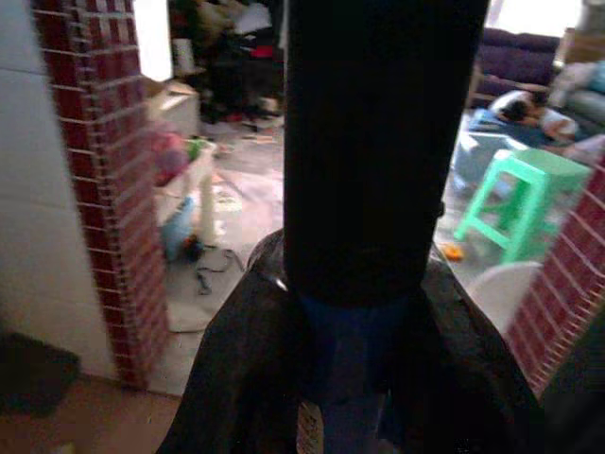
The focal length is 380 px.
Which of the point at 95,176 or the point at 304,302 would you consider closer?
the point at 304,302

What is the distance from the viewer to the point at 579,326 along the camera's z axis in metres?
0.67

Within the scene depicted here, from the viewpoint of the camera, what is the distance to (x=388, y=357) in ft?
0.23

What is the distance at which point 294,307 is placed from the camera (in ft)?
0.20

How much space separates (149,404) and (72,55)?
0.76 metres

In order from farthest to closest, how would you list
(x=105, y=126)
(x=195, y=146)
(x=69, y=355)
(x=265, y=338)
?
(x=195, y=146) → (x=69, y=355) → (x=105, y=126) → (x=265, y=338)

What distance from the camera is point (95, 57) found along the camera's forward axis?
0.56 meters

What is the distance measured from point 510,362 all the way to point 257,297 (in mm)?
43

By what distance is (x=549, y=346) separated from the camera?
73.9 cm

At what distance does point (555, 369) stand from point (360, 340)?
84.2 centimetres

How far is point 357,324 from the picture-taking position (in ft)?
0.20

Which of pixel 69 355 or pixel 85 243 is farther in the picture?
pixel 69 355

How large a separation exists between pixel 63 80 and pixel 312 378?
0.66 metres

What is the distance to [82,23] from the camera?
0.53m

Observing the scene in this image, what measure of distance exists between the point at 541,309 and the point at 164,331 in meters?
0.88

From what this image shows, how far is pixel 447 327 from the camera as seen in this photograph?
6.1cm

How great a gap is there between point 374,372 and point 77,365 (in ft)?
3.55

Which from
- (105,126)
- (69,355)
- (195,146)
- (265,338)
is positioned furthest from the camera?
(195,146)

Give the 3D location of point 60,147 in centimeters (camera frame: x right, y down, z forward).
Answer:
(-40.2, -12.6, 63.3)

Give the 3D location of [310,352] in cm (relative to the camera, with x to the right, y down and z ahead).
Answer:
(0.1, 2.2, 6.5)

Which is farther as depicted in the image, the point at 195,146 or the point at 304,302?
the point at 195,146

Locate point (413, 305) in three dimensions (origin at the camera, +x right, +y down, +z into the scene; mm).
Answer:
(18, 14, 64)

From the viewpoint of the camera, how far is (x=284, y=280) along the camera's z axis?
0.07m
